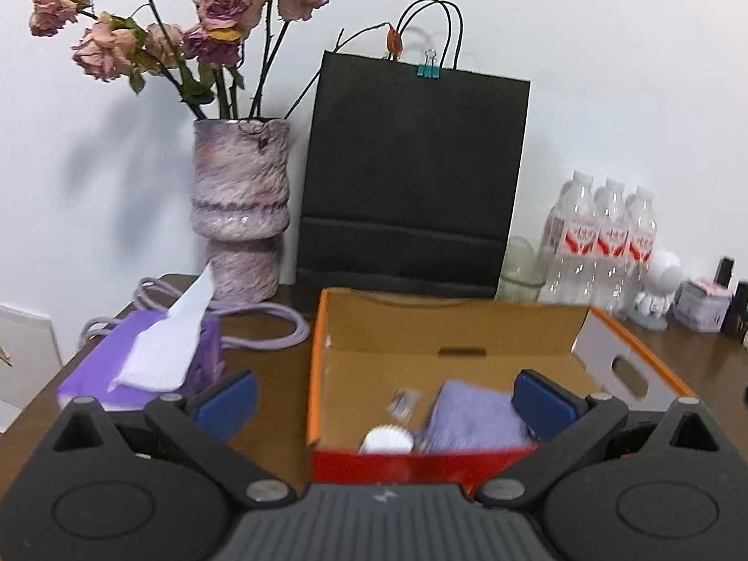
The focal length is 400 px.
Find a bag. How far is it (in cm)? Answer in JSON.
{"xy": [412, 171], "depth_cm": 45.8}
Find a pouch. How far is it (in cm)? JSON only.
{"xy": [471, 419], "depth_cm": 33.0}
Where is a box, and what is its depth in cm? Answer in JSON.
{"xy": [337, 344], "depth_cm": 43.5}
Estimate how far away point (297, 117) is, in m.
0.517
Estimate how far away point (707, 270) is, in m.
0.635
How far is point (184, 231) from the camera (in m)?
0.581
